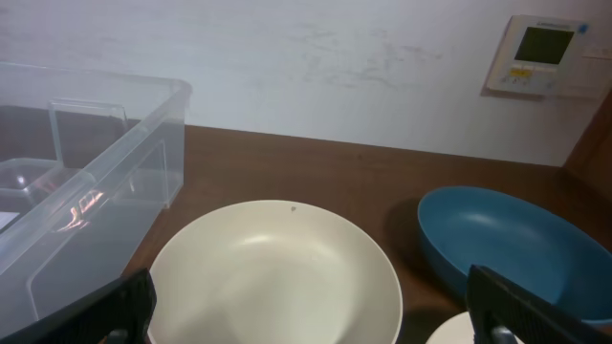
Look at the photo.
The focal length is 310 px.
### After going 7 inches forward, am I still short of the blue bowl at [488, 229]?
Yes.

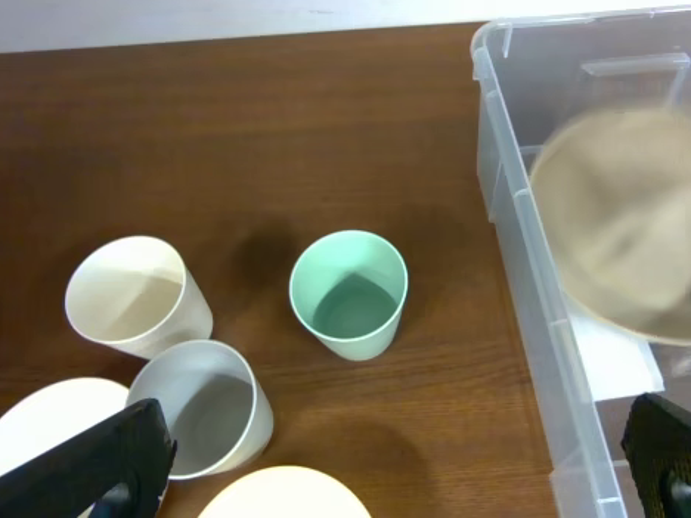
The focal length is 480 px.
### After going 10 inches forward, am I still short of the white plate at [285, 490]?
No.

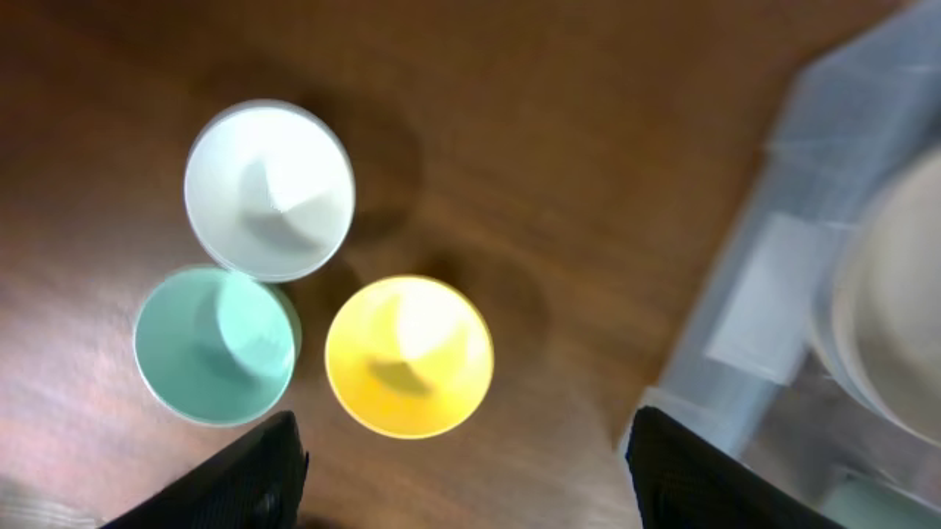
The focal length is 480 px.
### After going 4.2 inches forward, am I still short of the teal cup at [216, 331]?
Yes.

